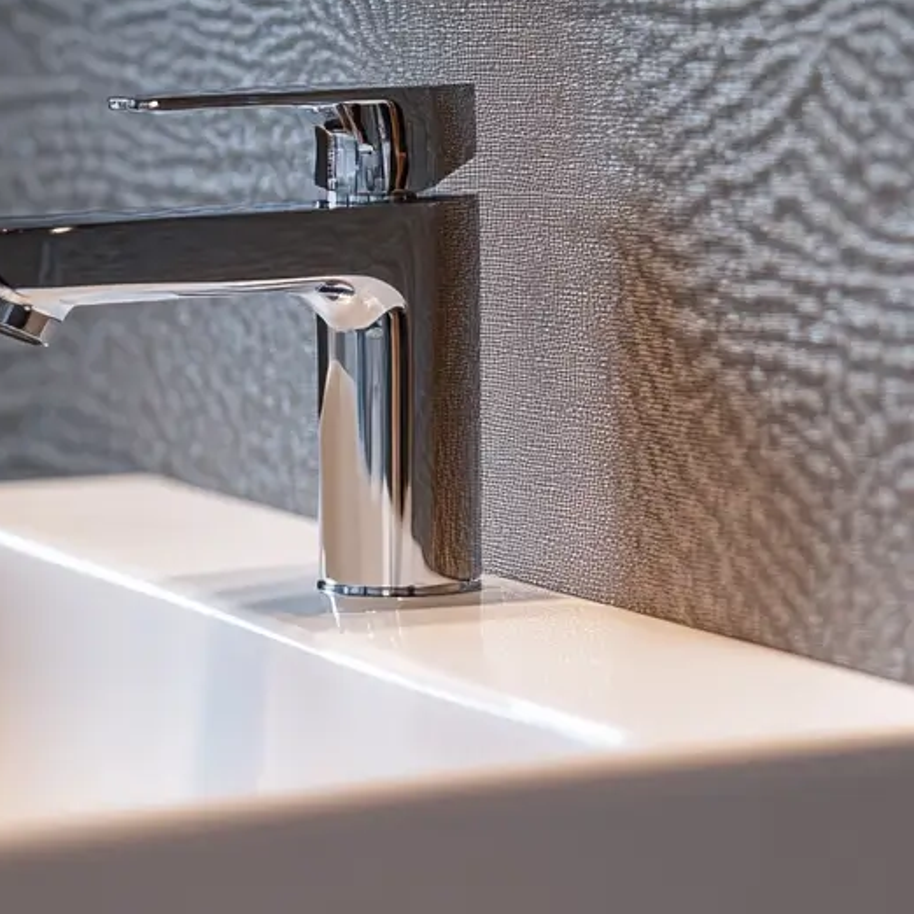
1. How far does the faucet lever handle @ (358,133) extend at its longest, in m?
0.11
2. How far is the faucet lever handle @ (358,133) from where the picture was taken, in m?
1.44
